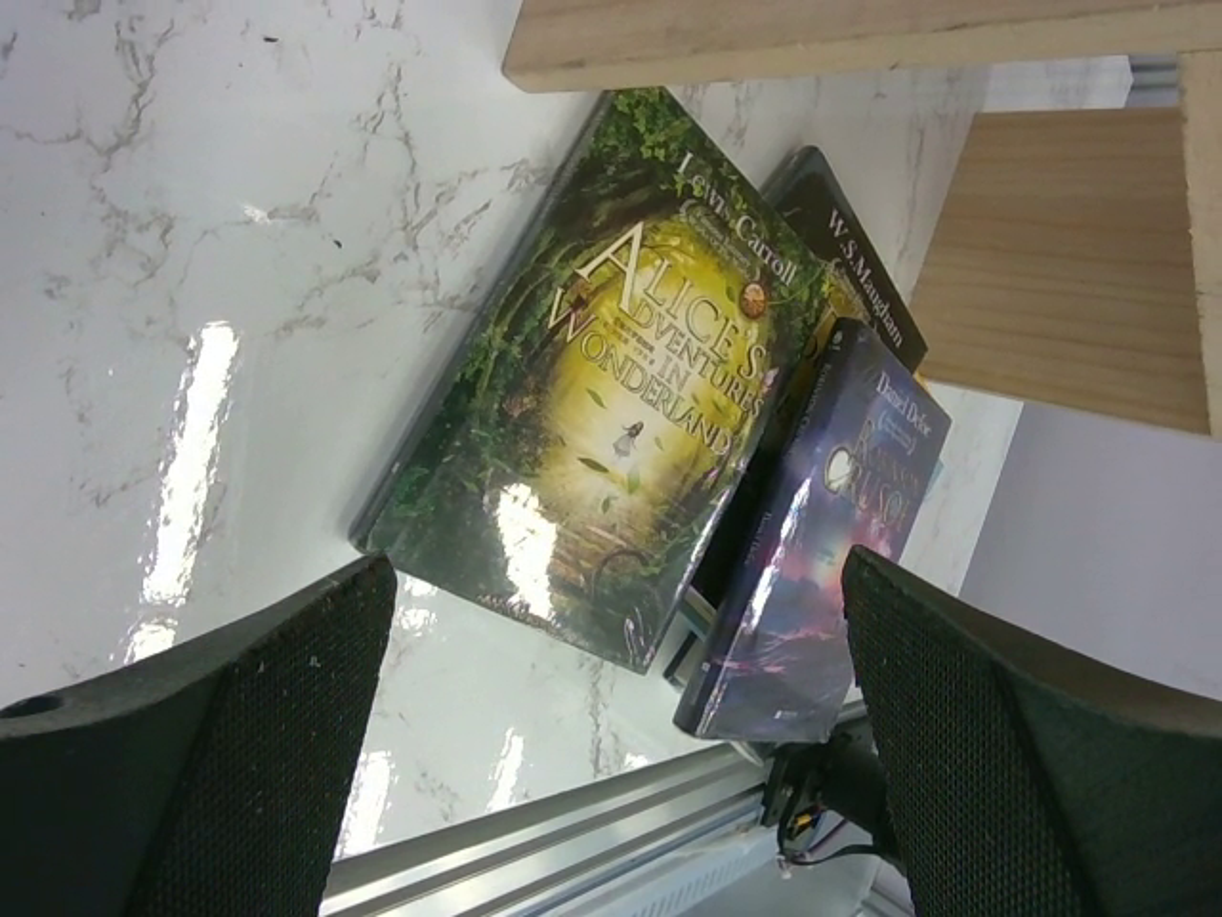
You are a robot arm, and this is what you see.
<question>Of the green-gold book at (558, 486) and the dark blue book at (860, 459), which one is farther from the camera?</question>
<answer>The dark blue book</answer>
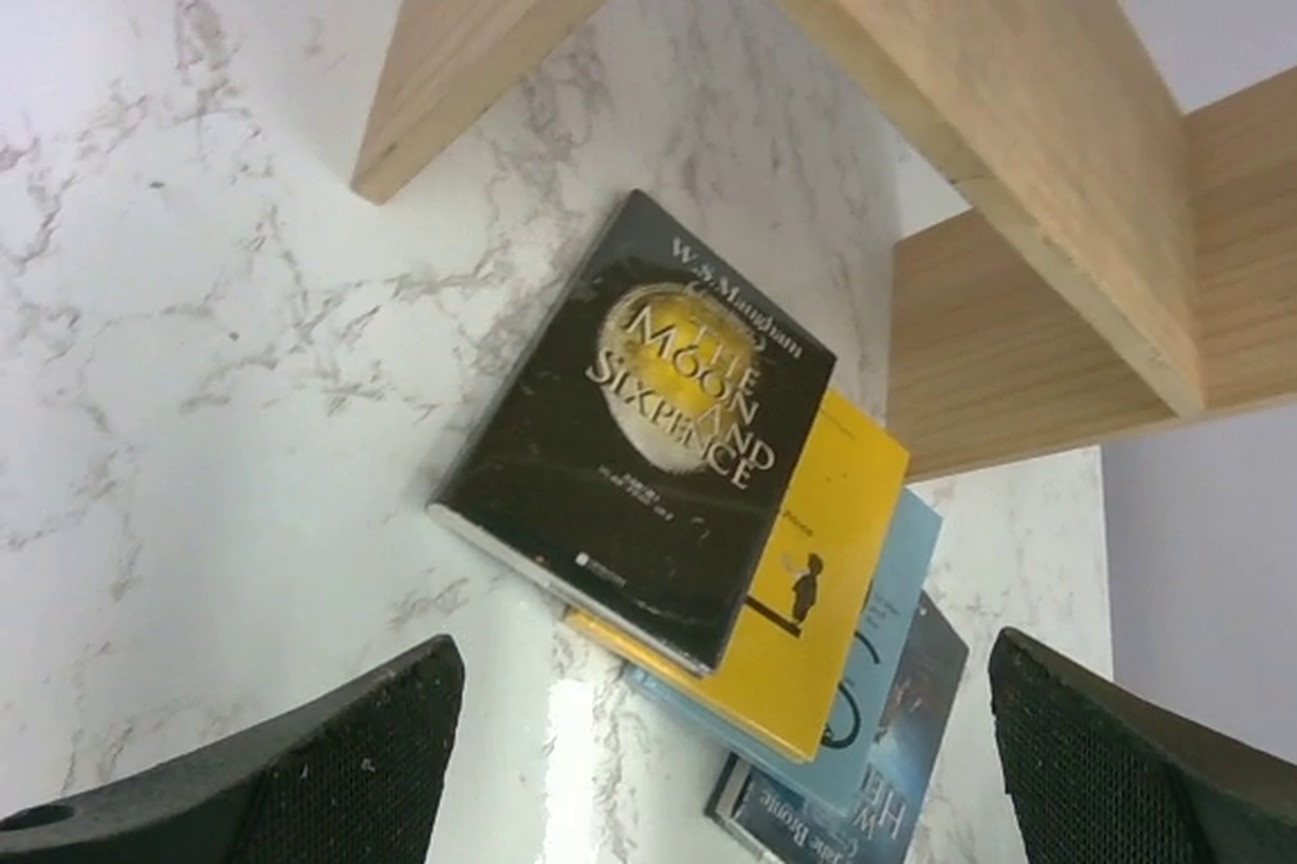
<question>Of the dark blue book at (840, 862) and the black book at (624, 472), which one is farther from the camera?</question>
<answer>The dark blue book</answer>
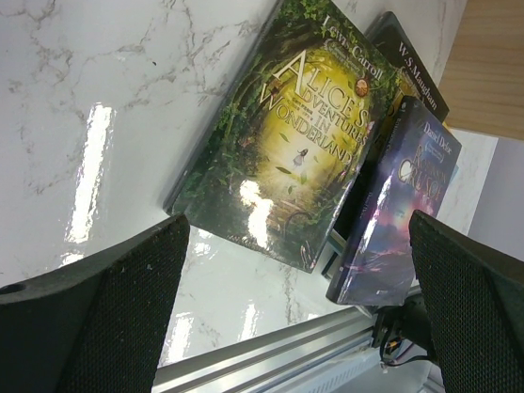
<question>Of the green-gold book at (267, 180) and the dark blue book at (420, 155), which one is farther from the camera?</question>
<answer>The dark blue book</answer>
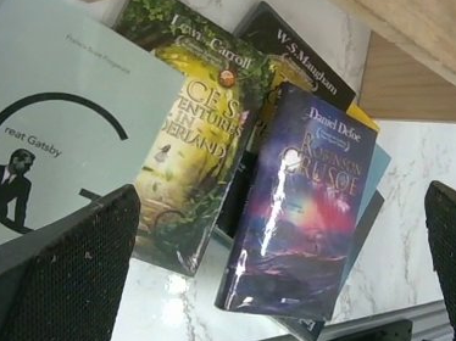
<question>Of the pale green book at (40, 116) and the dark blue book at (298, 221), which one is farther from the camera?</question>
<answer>The dark blue book</answer>
